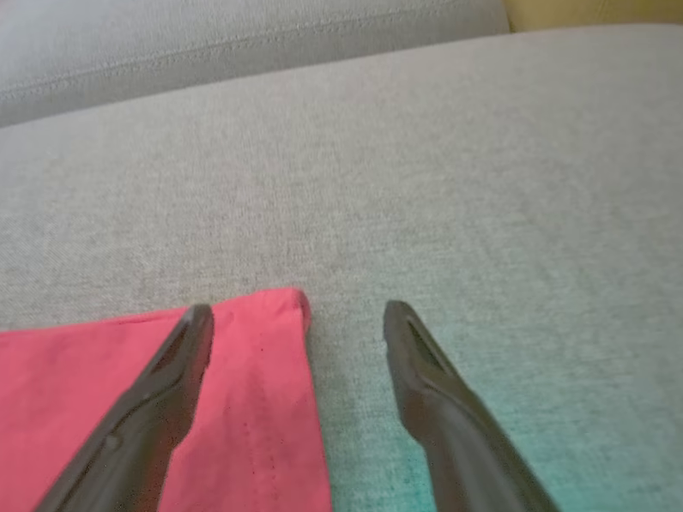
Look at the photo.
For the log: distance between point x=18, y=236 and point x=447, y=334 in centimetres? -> 17.0 centimetres
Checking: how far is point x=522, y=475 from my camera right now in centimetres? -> 6.4 centimetres
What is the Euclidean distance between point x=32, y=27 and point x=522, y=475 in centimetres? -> 52.4 centimetres
